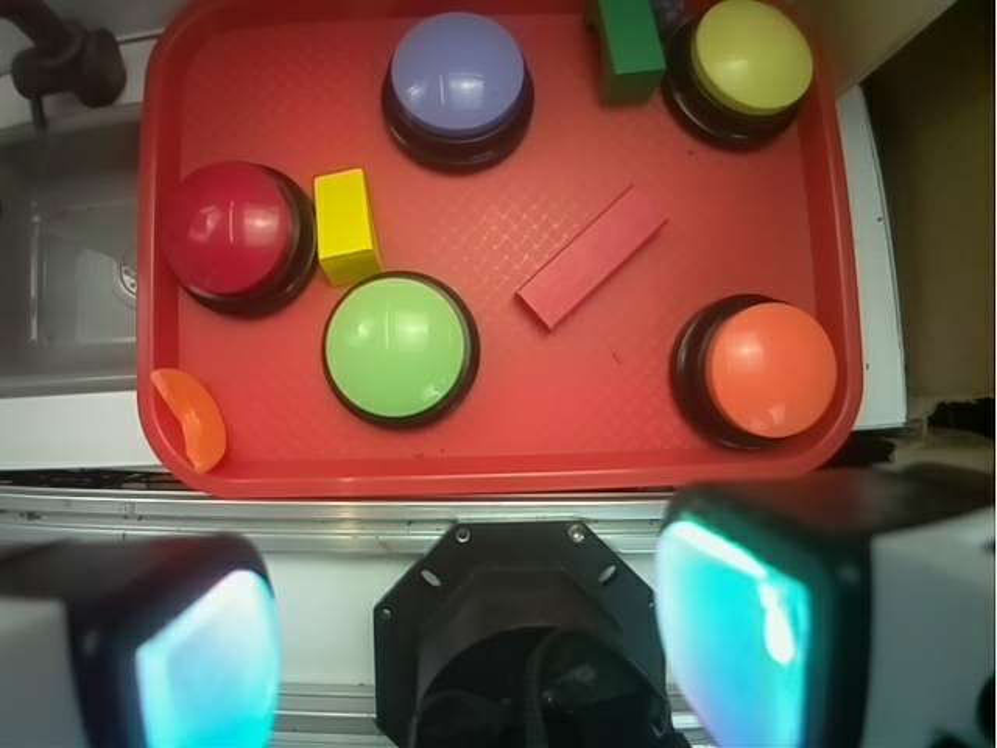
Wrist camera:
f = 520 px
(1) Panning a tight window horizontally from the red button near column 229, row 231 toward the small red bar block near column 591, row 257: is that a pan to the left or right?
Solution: Right.
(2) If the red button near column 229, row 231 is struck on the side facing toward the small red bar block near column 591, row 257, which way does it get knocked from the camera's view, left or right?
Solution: Left.
